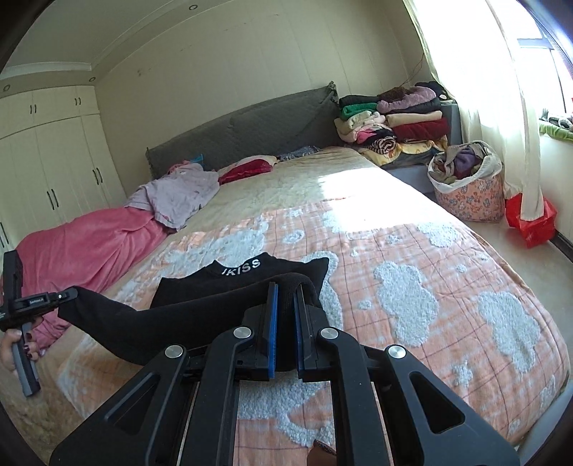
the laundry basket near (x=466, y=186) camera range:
96 cm
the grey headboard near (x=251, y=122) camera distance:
193 cm
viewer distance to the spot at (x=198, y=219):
101 cm
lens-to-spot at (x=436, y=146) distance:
128 cm
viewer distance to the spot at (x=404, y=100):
130 cm
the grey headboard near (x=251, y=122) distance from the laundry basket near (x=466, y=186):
189 cm
